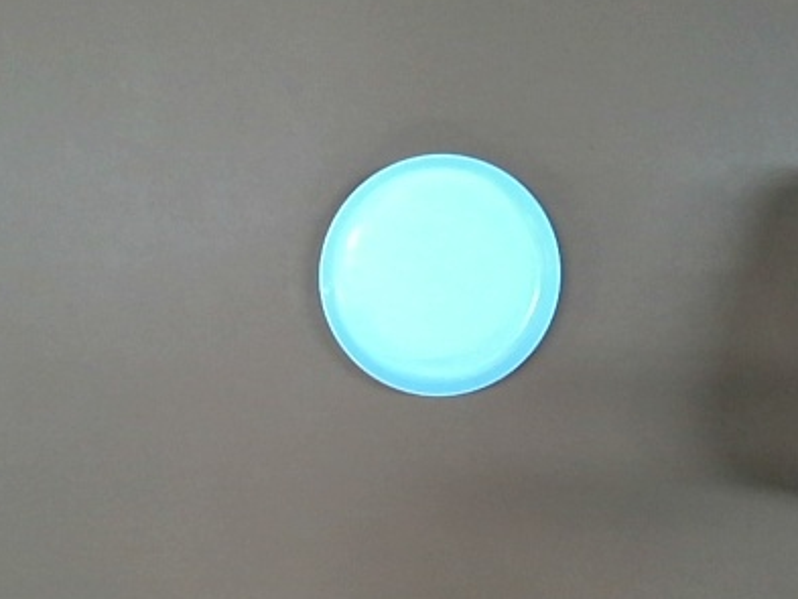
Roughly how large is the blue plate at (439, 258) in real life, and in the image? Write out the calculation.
Actual size ≈ 18.7 cm
Edge pixels: (319, 275), (561, 275)
Size in the image = 561 - 319 = 242 px
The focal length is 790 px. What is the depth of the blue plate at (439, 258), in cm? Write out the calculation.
Distance = focal length · actual size / size in the image = 790 · 18.7 / 242 = 61.0 cm
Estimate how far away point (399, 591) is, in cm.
66.6
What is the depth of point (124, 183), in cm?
63.0
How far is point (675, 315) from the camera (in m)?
0.619
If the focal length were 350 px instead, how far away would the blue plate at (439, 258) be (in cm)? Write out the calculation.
Distance = focal length · actual size / size in the image = 350 · 18.7 / 242 = 27.0 cm
